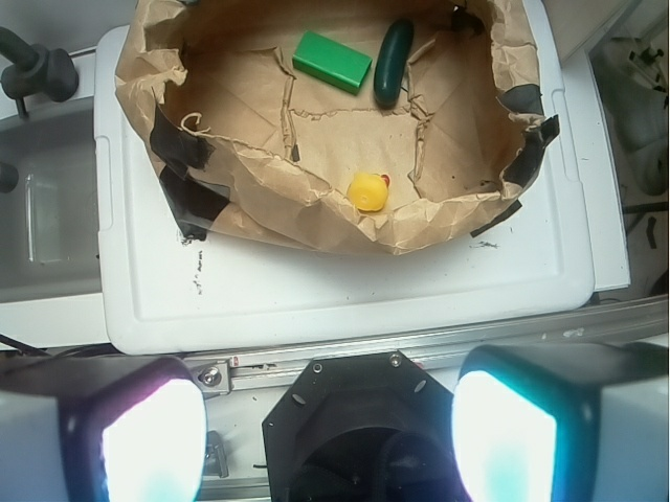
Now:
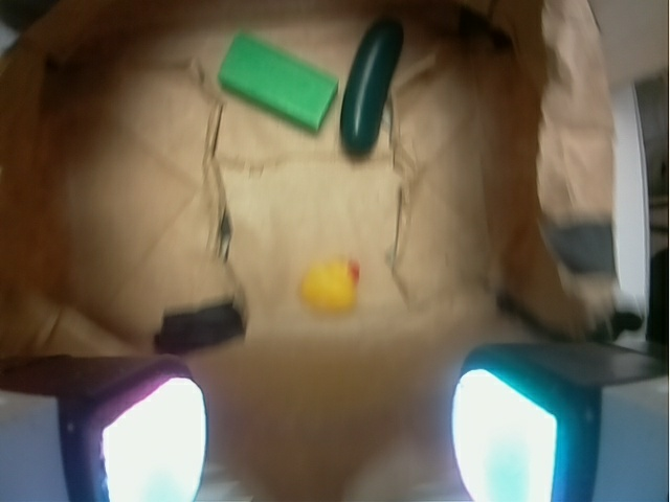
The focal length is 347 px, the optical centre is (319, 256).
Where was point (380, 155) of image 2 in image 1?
[401, 108]
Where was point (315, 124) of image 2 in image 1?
[356, 86]
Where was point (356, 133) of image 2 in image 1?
[384, 89]
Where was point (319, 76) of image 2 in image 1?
[359, 56]
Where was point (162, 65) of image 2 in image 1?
[255, 53]
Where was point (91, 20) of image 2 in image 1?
[214, 20]
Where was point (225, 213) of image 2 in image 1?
[295, 144]
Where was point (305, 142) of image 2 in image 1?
[349, 100]
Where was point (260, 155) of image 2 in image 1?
[319, 108]
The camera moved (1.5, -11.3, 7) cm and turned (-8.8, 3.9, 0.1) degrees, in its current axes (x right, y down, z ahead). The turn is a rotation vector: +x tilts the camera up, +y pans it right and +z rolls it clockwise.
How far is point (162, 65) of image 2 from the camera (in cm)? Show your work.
Same point in image 1: (255, 53)
Lens distortion: too large to triangulate
Depth ≈ 19.5 cm
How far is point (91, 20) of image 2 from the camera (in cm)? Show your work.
Same point in image 1: (214, 20)
Lens distortion: too large to triangulate
Depth ≈ 16.8 cm
